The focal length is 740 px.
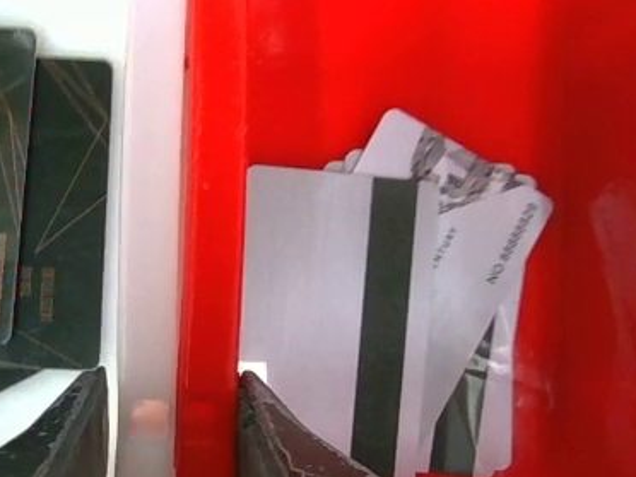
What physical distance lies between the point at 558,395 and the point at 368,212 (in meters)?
0.083

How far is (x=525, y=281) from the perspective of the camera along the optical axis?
0.794 feet

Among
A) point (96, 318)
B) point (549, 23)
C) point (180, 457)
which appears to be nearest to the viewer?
point (180, 457)

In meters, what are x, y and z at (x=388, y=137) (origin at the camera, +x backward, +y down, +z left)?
(-0.232, -0.030, -0.020)

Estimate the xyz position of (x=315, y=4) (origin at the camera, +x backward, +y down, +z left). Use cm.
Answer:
(-23.6, -7.1, 0.2)

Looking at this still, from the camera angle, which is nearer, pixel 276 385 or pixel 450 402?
pixel 276 385

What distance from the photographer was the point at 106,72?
203 mm

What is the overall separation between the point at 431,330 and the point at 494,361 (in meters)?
0.023

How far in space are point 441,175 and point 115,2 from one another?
10.8 cm

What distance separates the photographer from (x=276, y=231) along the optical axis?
0.213 m

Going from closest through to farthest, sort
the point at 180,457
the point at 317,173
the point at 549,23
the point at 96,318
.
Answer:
the point at 180,457 → the point at 96,318 → the point at 317,173 → the point at 549,23

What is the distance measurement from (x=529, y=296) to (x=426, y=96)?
2.71 inches

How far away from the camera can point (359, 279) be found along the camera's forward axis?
0.717 ft

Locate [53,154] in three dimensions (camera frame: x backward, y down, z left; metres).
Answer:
(-0.198, -0.024, 0.073)

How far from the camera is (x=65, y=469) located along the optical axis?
87 mm

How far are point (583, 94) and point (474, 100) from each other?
3.0cm

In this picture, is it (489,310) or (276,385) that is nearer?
(276,385)

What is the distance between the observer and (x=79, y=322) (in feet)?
0.637

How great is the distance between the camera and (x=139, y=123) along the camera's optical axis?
5.22 inches

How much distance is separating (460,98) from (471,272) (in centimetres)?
5.4

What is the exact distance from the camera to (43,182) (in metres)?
0.196

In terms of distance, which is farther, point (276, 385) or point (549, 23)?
point (549, 23)

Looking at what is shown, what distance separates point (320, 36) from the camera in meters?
0.235
